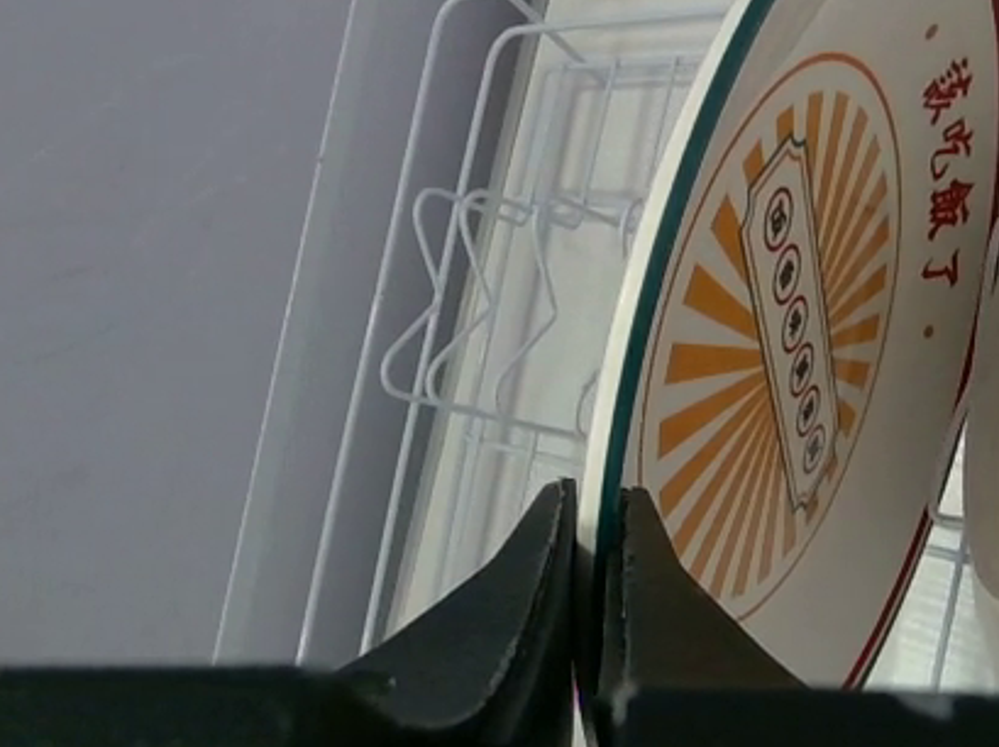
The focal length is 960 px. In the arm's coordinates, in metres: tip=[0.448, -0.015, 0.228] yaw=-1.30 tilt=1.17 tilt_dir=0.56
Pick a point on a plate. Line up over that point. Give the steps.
Plate: pixel (792, 335)
Where the gripper would land: (748, 522)
Gap right in the image ≈ 0.010 m
Gap up in the image ≈ 0.037 m
Image right, in the arm's axes = (cos(yaw), sin(yaw)) = (cos(-1.30), sin(-1.30)) = (0.267, -0.964)
Image up, in the arm's axes = (-sin(yaw), cos(yaw)) = (0.964, 0.267)
Move = gap right × image right + gap up × image up = 0.010 × (0.267, -0.964) + 0.037 × (0.964, 0.267) = (0.038, 0.000) m
New position = tip + move = (0.448, -0.015) + (0.038, 0.000) = (0.486, -0.015) m
Length of the move = √(0.038² + 0.000²) = 0.038 m
Lined up to begin with (within 0.02 m)? 0.038 ≥ 0.02, so no
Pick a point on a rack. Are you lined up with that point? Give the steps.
Rack: pixel (509, 225)
Where the gripper would land: (748, 522)
Gap right in the image ≈ -0.210 m
Gap up in the image ≈ 0.158 m
Image right, in the arm's axes = (cos(yaw), sin(yaw)) = (cos(-1.30), sin(-1.30)) = (0.267, -0.964)
Image up, in the arm's axes = (-sin(yaw), cos(yaw)) = (0.964, 0.267)
Move = gap right × image right + gap up × image up = -0.210 × (0.267, -0.964) + 0.158 × (0.964, 0.267) = (0.096, 0.245) m
New position = tip + move = (0.448, -0.015) + (0.096, 0.245) = (0.544, 0.230) m
Length of the move = √(0.096² + 0.245²) = 0.263 m
Lined up (within 0.02 m)? 0.263 ≥ 0.02, so no
